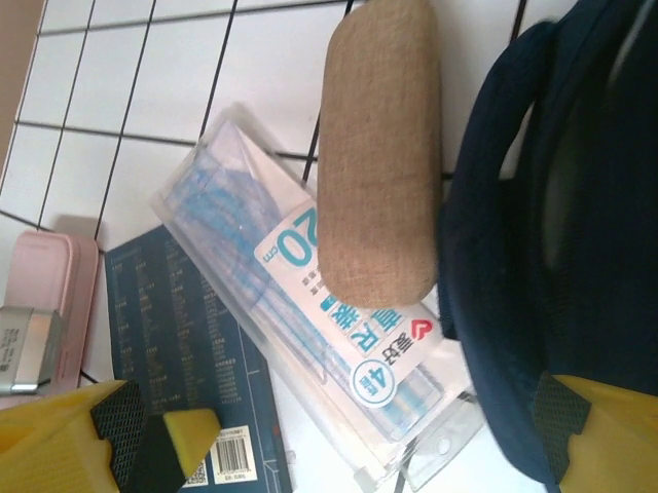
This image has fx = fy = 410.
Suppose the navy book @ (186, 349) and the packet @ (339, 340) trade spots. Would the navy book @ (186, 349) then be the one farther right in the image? yes
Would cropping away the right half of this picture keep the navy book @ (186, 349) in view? yes
